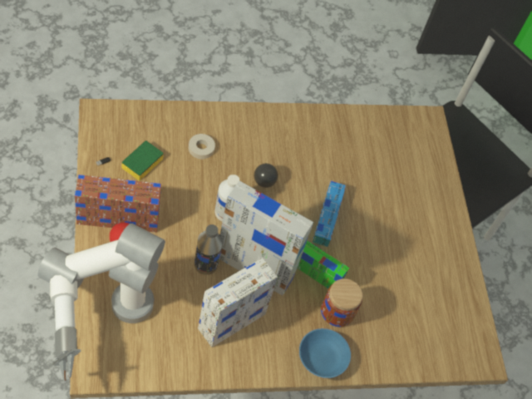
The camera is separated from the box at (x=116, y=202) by 2.17 m.
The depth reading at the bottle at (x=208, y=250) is 2.14 m.
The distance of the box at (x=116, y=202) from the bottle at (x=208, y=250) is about 0.26 m.
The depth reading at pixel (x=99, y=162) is 2.37 m.
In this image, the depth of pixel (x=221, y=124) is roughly 2.51 m.
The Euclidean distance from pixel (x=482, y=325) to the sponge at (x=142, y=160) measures 0.99 m.
